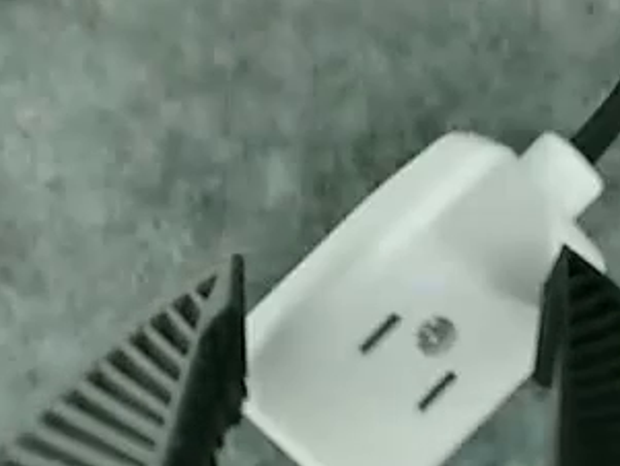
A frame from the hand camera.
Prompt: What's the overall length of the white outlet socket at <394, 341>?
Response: About 5 centimetres.

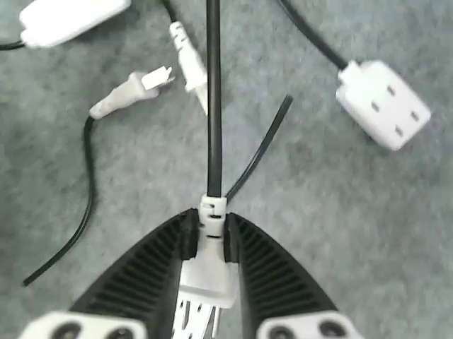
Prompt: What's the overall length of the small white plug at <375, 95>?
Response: About 6 centimetres.

